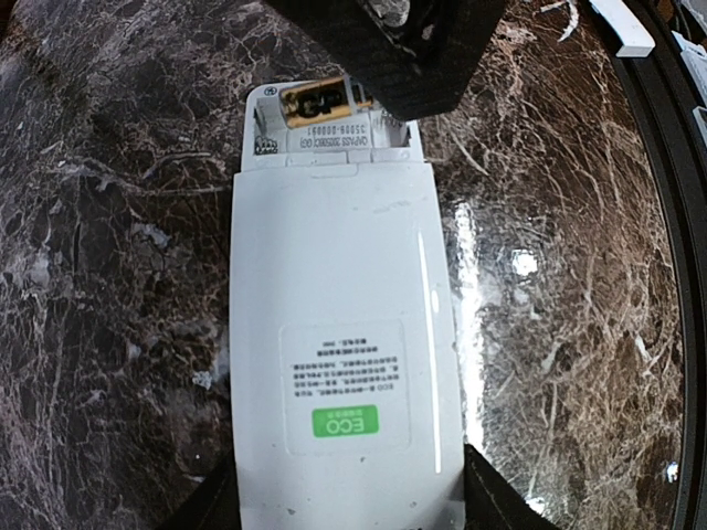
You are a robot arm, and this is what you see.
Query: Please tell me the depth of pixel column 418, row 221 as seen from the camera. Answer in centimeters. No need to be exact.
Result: 9 cm.
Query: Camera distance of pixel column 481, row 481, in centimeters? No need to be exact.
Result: 7 cm.
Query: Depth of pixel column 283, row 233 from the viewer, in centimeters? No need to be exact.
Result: 9 cm.
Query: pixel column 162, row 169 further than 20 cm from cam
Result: Nope.
